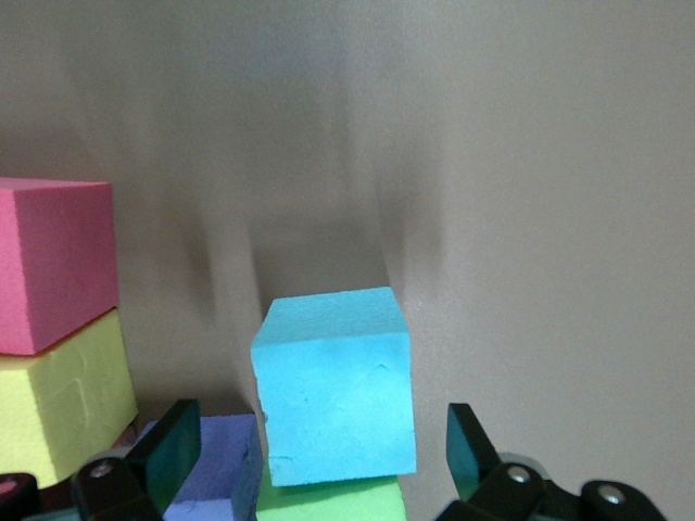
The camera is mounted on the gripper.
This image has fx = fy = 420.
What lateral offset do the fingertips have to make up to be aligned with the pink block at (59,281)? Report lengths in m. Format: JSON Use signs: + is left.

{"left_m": 0.103}

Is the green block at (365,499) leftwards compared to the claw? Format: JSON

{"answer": false}

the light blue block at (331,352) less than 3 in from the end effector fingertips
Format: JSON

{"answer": true}

